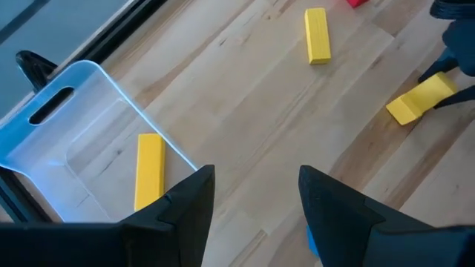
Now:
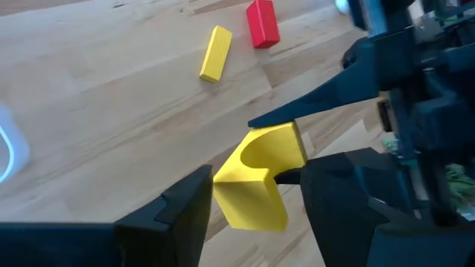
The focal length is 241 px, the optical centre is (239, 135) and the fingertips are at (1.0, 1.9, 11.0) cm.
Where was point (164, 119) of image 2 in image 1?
[295, 115]
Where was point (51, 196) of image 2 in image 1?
[233, 209]
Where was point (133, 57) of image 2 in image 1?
[248, 76]
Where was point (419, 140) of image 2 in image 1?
out of view
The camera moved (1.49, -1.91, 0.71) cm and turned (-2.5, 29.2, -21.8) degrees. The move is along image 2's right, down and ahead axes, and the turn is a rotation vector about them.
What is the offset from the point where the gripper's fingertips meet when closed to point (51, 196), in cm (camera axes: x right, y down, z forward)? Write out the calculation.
In image 1: (233, 209)
Lens distortion: small
Corrected for the turn = (233, 209) rotated by (2.5, -29.2, 21.8) degrees = (68, 176)
Disparity in y = 176 − 196 = -20 px
Pixels from centre = 176 − 135 = 41 px
Depth = (focal length × move down − pixels from centre × move ahead) / disparity = (241 × (-1.91) − 41 × 0.71) / (-20) = (-460.31 − 29.11) / (-20) = -489.42 / (-20) = 24.5 cm
Right of the camera ≈ -19.3 cm
Down from the camera ≈ 6.3 cm
From the fingertips = (right, down, depth) − fingertips = (-19.3, 6.3, 24.5) − (1.0, 1.9, 11.0) = (-20.3, 4.4, 13.5) cm
Is that point where the fingertips would close? no
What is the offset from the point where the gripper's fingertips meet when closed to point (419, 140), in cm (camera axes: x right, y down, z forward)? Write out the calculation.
In image 1: out of view, so can't triangulate
Estimated depth ≈ 12.3 cm
Right of the camera = (x − centre x) × depth / focal length = (419 − 239) × 12.3 / 241 = 9.2 cm
Down from the camera = (y − centre y) × depth / focal length = (140 − 135) × 12.3 / 241 = 0.3 cm
From the fingertips = (right, down, depth) − fingertips = (9.2, 0.3, 12.3) − (1.0, 1.9, 11.0) = (8.2, -1.6, 1.3) cm
Is that point where the fingertips would close? no
